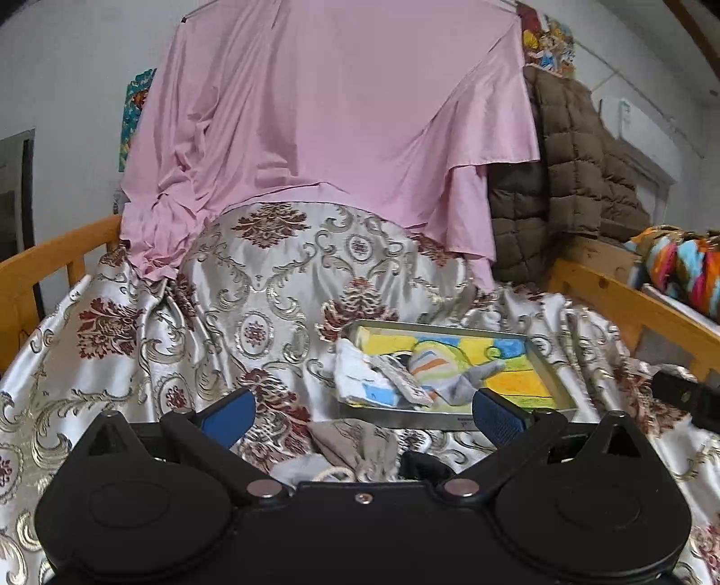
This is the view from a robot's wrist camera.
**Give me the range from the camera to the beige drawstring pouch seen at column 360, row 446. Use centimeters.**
32

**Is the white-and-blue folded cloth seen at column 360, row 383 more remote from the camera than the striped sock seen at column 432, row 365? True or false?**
False

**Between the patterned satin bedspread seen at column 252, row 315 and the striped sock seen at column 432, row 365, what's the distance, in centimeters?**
30

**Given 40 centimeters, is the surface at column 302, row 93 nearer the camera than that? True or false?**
False

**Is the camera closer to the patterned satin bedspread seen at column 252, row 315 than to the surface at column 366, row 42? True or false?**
True

